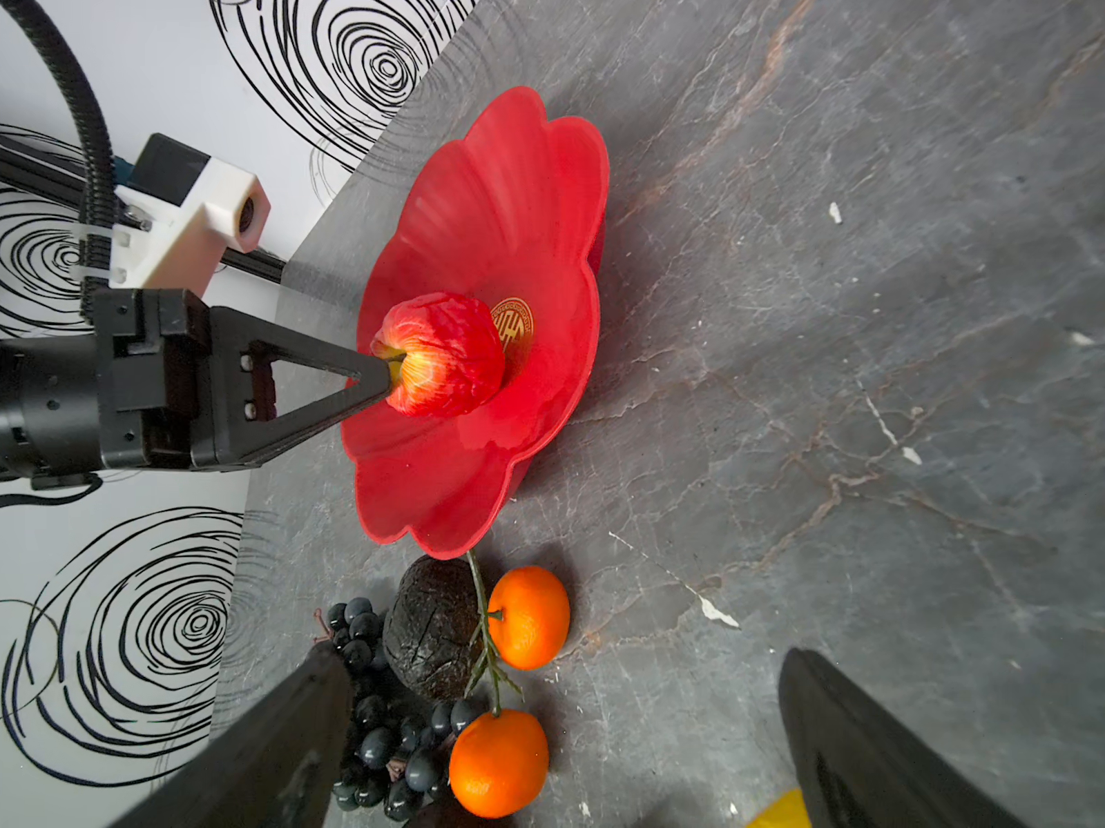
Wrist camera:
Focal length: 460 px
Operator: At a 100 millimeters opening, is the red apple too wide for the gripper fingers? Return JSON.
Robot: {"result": false}
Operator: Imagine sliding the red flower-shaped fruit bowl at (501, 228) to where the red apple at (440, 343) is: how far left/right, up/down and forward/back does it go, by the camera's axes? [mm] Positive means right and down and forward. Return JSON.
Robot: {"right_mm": -22, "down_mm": 84, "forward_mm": -74}
